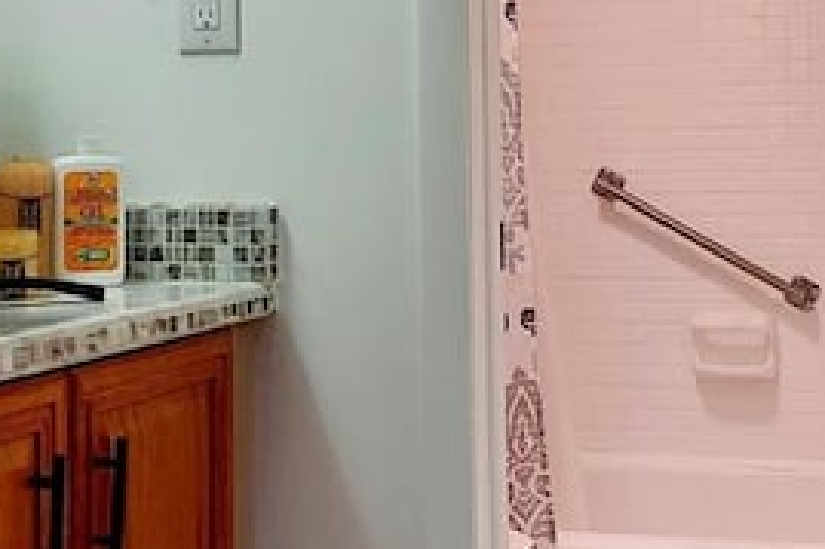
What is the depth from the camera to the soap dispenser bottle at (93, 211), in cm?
204.3
